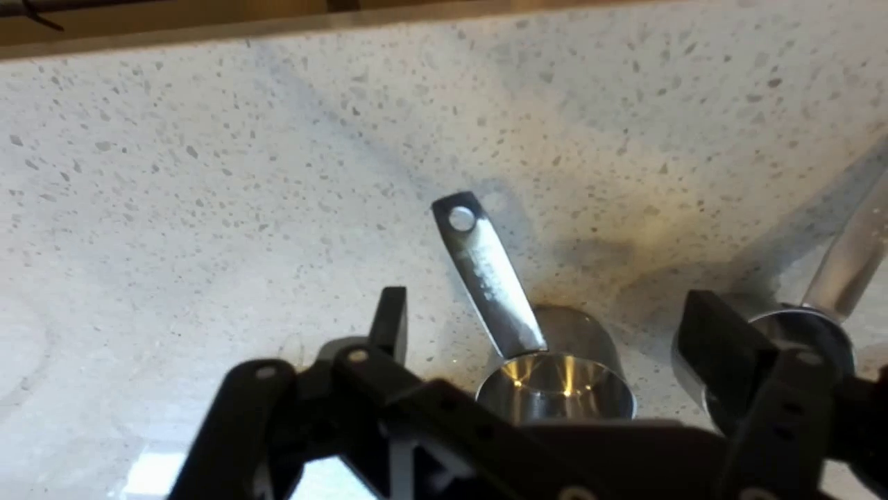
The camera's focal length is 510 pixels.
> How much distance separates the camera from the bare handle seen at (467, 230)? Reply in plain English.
The bare handle seen at (467, 230) has a depth from the camera of 18.1 cm.
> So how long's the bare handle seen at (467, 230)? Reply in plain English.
Lengthwise, the bare handle seen at (467, 230) comes in at around 6.6 cm.
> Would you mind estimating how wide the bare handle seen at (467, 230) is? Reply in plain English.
The real width of the bare handle seen at (467, 230) is roughly 1.9 cm.
